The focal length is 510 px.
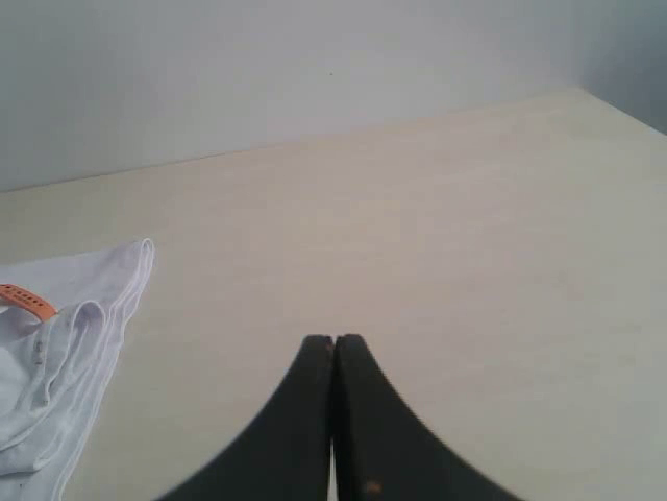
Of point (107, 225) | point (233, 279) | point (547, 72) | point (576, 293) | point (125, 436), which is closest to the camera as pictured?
point (125, 436)

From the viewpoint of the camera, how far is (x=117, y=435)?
32.4cm

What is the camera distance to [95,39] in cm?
54.9

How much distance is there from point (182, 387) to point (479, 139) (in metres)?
0.423

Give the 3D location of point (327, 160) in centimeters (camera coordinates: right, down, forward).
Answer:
(-0.5, -8.4, 60.2)

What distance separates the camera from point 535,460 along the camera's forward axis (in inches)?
10.91

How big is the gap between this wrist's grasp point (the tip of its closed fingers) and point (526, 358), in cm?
25.0

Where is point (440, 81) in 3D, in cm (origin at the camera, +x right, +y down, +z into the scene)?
(13.3, -18.3, 63.2)

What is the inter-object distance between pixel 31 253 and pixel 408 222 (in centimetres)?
37.0

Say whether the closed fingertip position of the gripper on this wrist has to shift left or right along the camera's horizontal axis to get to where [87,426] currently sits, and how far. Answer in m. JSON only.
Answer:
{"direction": "left", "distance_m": 0.158}

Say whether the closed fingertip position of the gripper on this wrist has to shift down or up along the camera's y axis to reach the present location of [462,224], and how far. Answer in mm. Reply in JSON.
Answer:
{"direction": "up", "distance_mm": 40}

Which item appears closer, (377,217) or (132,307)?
(132,307)

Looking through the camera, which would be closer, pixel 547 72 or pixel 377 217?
pixel 377 217

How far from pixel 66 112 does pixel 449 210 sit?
1.455ft

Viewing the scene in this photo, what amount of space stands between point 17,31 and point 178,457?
1.547 ft

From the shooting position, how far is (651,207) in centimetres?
44.8

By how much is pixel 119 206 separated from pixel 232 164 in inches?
5.39

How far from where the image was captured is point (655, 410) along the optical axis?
0.956 ft

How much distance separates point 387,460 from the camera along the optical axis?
2.73 inches

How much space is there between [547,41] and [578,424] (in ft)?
1.589

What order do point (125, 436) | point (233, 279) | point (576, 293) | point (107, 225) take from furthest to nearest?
point (107, 225) → point (233, 279) → point (576, 293) → point (125, 436)

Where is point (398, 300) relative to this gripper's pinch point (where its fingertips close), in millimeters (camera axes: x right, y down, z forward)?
(49, 19, 272)

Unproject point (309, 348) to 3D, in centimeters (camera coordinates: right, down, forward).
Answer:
(-0.5, 2.4, 10.8)

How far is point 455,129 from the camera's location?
0.623 metres

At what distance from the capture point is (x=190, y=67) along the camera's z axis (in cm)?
57.9

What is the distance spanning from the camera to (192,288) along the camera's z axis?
0.434 metres

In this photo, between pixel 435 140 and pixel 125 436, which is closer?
pixel 125 436
